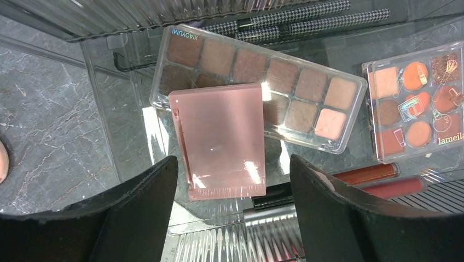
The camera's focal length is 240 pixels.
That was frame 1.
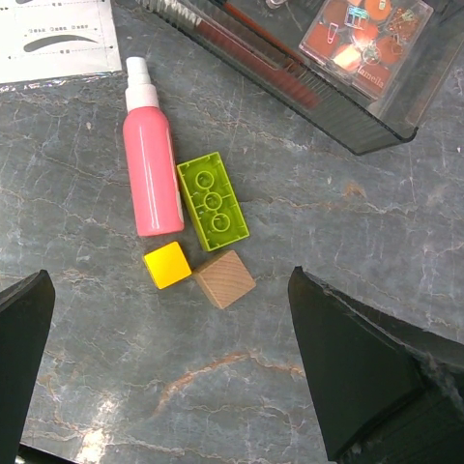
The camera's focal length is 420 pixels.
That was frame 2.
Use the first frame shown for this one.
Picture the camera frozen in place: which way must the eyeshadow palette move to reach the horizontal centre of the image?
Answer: Left
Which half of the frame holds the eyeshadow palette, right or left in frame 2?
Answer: Right
